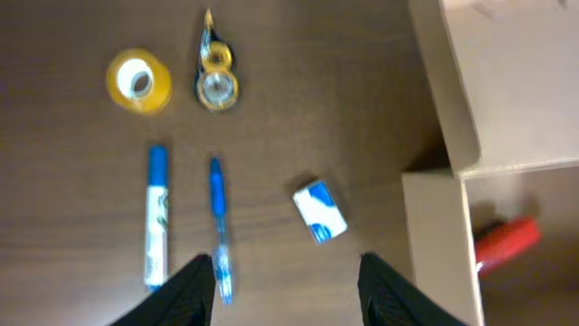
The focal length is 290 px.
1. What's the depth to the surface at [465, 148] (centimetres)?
19.2
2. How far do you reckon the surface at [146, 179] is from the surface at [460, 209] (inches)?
11.0
